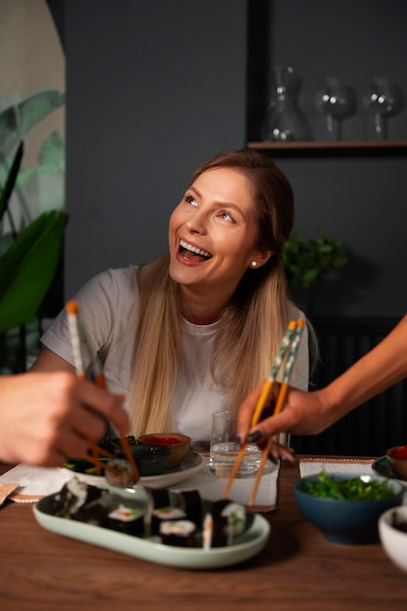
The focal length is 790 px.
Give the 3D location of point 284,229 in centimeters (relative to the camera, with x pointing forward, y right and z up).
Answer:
(225, 23, 22)

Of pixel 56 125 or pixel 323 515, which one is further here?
pixel 56 125

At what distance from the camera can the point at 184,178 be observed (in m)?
3.52

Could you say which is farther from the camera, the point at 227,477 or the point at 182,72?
the point at 182,72

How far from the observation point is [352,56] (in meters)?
3.71

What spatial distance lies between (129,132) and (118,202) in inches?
12.5

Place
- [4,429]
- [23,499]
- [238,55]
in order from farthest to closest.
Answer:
[238,55]
[23,499]
[4,429]

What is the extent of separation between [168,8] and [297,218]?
1.11 m

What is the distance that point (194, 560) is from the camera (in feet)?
3.29

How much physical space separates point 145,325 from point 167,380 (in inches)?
6.4

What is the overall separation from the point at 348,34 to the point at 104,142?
1256 millimetres

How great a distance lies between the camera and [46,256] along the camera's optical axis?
119 cm

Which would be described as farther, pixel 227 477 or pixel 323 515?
pixel 227 477

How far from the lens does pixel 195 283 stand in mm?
2023

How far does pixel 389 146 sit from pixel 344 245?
508mm

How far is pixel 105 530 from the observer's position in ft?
3.54

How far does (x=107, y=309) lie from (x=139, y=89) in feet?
5.78

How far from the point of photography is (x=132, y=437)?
1.61 metres

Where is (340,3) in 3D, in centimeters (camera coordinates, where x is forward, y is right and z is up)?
(369, 64, 142)

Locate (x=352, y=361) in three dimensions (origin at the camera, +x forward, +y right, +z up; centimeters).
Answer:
(335, 64, -24)

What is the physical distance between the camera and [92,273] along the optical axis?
3602mm

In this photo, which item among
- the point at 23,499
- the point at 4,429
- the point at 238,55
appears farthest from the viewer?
the point at 238,55

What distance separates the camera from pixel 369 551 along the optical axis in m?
1.12
